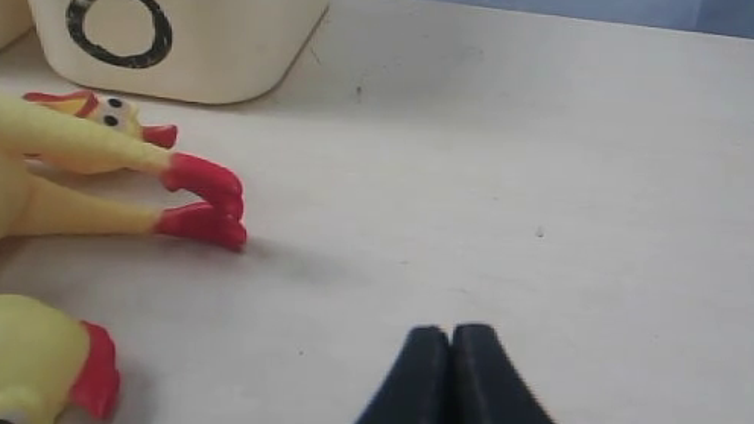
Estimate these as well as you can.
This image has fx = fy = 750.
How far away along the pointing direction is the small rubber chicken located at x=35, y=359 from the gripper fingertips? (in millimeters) 137 millimeters
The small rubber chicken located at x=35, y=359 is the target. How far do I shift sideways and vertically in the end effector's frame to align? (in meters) 0.150 meters to the left, 0.086 meters down
